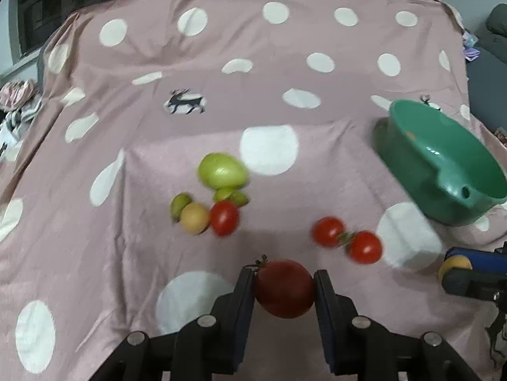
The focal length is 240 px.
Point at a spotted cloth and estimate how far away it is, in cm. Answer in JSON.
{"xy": [281, 79], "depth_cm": 42.0}
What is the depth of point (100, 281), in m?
0.130
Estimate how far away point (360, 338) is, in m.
0.071
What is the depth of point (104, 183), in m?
0.211
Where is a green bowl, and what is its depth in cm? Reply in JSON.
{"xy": [443, 187], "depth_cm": 19.4}
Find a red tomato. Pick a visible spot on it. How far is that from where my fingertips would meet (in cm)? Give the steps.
Where the fingertips would meet: pixel (286, 278), depth ≈ 13.1 cm
Red tomato: pixel (224, 213), depth ≈ 19.3 cm
Ahead = object depth − fingertip depth = 19.3 − 13.1 = 6.2 cm
Right of the fingertips ≈ -5.2 cm
Down from the fingertips ≈ -3.7 cm
Distance = √(ahead² + right² + down²) = √(6.2² + (-5.2)² + (-3.7)²) = 8.9 cm
